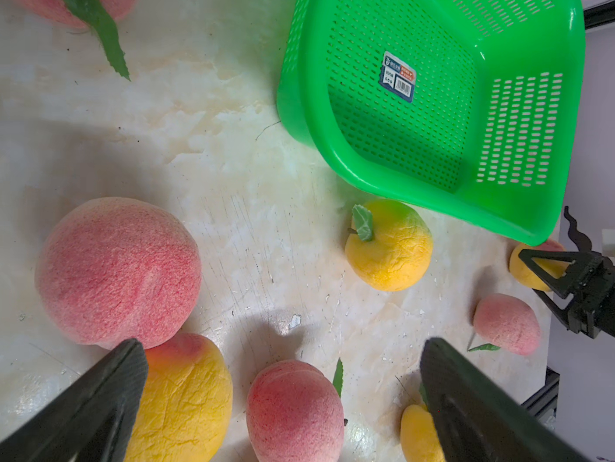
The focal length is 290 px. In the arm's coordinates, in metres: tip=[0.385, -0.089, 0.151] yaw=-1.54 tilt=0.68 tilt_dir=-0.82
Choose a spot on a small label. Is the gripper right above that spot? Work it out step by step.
Small label: at (397, 79)
Spot straight below the gripper: (204, 283)
Gap right in the picture ~ 0.216 m
Gap up in the picture ~ 0.149 m
Picture right, in the arm's axes = (cos(yaw), sin(yaw)) = (cos(-1.54), sin(-1.54)) = (0.031, -1.000)
Picture up, in the arm's axes = (-sin(yaw), cos(yaw)) = (1.000, 0.031)
Move = gap right * picture right + gap up * picture up = 0.216 * (0.031, -1.000) + 0.149 * (1.000, 0.031) = (0.156, -0.211) m
Target = tip + move = (0.385, -0.089) + (0.156, -0.211) = (0.541, -0.300) m
Length of the move = sqrt(0.156**2 + (-0.211)**2) = 0.262 m
Lined up (within 0.02 m)? 0.262 >= 0.02, so no
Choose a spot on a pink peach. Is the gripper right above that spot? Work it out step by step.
Pink peach: at (117, 276)
Spot straight below the gripper: (204, 283)
Gap right in the picture ~ -0.044 m
Gap up in the picture ~ 0.015 m
Picture right, in the arm's axes = (cos(yaw), sin(yaw)) = (cos(-1.54), sin(-1.54)) = (0.031, -1.000)
Picture up, in the arm's axes = (-sin(yaw), cos(yaw)) = (1.000, 0.031)
Move = gap right * picture right + gap up * picture up = -0.044 * (0.031, -1.000) + 0.015 * (1.000, 0.031) = (0.014, 0.044) m
Target = tip + move = (0.385, -0.089) + (0.014, 0.044) = (0.399, -0.045) m
Length of the move = sqrt(0.014**2 + 0.044**2) = 0.046 m
Lined up (within 0.02 m)? 0.046 >= 0.02, so no
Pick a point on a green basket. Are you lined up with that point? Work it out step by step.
Green basket: at (435, 54)
Spot straight below the gripper: (204, 283)
Gap right in the picture ~ 0.283 m
Gap up in the picture ~ 0.186 m
Picture right, in the arm's axes = (cos(yaw), sin(yaw)) = (cos(-1.54), sin(-1.54)) = (0.031, -1.000)
Picture up, in the arm's axes = (-sin(yaw), cos(yaw)) = (1.000, 0.031)
Move = gap right * picture right + gap up * picture up = 0.283 * (0.031, -1.000) + 0.186 * (1.000, 0.031) = (0.195, -0.277) m
Target = tip + move = (0.385, -0.089) + (0.195, -0.277) = (0.580, -0.366) m
Length of the move = sqrt(0.195**2 + (-0.277)**2) = 0.339 m
Lined up (within 0.02 m)? 0.339 >= 0.02, so no
